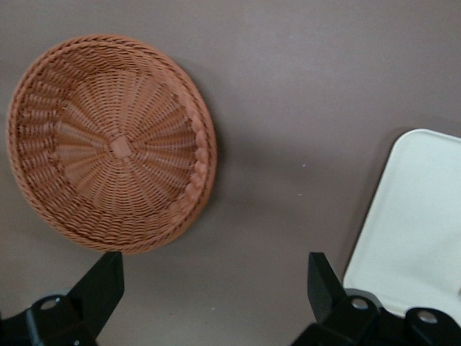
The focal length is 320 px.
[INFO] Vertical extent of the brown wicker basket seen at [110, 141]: 57 mm.
